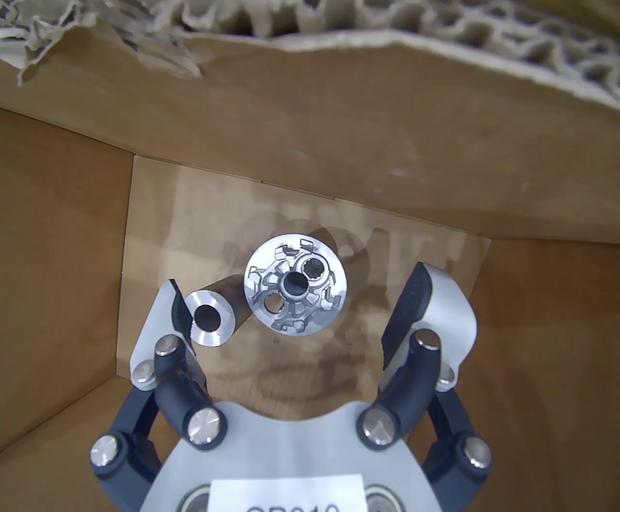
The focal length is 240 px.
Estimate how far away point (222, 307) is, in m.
0.142
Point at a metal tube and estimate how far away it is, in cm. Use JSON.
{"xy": [210, 318], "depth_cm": 14.9}
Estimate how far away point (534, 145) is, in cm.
4.0
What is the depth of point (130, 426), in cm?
6.7
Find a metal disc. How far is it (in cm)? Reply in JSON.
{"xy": [271, 290], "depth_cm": 12.6}
